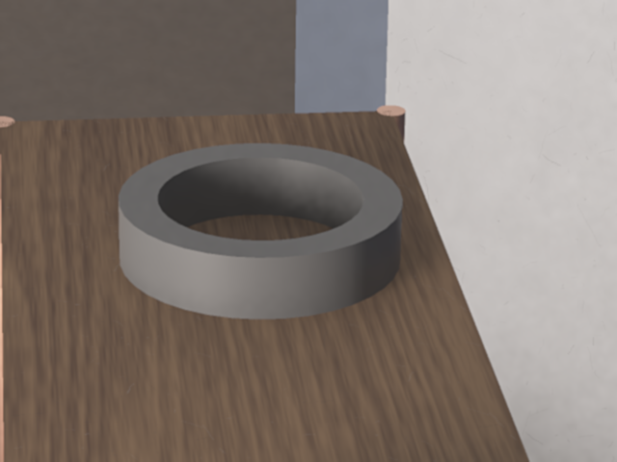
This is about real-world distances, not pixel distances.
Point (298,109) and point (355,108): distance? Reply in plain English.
Close to 0.14 m.
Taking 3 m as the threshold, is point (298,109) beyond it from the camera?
Yes
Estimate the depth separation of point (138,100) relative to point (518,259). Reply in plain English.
By about 2.05 m.
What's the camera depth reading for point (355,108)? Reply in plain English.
Point (355,108) sits about 3.95 m away.
